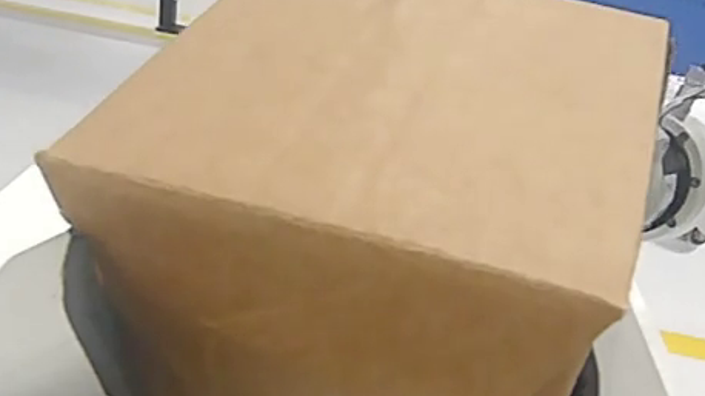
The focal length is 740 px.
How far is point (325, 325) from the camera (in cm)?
9.8
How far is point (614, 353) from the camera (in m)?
0.105
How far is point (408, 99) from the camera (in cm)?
10.4
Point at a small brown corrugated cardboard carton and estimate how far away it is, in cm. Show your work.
Position in the image: (362, 211)
Opposite edges: (52, 187), (615, 319)
Size in the image = √((615 − 52)² + (319 − 187)²) = 578 px
True size ≈ 7.4 cm
Distance from the camera = focal length × true size / size in the image = 740 × 7.4 / 578 = 9.5 cm
